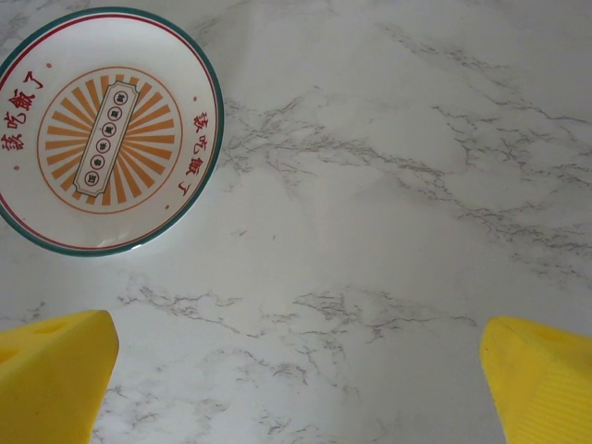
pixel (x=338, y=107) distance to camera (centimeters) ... 28.8
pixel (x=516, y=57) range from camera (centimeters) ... 28.1
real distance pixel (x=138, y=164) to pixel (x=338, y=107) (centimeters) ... 16.6
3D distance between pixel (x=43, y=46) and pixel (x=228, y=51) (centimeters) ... 15.0
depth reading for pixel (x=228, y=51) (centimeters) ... 30.1
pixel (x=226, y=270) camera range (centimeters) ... 27.9
